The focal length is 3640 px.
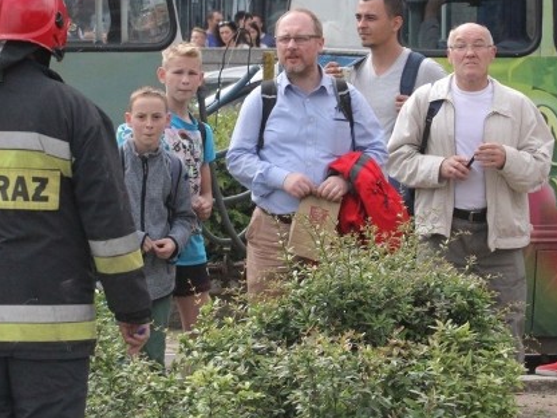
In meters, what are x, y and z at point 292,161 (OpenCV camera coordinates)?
(0.06, -0.21, 16.28)

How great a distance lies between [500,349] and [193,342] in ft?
4.04

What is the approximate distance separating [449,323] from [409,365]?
0.59m

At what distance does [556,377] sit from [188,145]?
80.1 inches

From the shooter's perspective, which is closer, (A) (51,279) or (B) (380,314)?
(A) (51,279)

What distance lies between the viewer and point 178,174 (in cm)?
1620

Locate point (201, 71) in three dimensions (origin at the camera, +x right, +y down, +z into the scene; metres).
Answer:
(-0.37, -0.66, 17.41)

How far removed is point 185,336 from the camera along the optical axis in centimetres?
1485

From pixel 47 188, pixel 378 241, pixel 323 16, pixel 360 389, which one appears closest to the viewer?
pixel 47 188

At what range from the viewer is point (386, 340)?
47.8 feet

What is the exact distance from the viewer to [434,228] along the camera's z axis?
16.8 meters

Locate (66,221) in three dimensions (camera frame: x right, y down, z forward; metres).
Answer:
(-0.63, 0.04, 10.77)

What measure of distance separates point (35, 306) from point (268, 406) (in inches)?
134

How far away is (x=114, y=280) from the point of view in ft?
35.1

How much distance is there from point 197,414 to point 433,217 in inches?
152

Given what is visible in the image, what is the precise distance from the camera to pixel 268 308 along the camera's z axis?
14.8 metres

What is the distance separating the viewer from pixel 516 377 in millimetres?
14425

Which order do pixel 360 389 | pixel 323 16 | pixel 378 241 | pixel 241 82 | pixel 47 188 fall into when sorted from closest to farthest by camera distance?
pixel 47 188, pixel 360 389, pixel 378 241, pixel 323 16, pixel 241 82

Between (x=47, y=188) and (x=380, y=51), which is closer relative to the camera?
(x=47, y=188)

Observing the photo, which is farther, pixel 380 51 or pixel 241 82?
pixel 241 82

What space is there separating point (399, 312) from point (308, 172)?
1.61 m

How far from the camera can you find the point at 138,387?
526 inches

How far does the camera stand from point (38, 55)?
10.9m
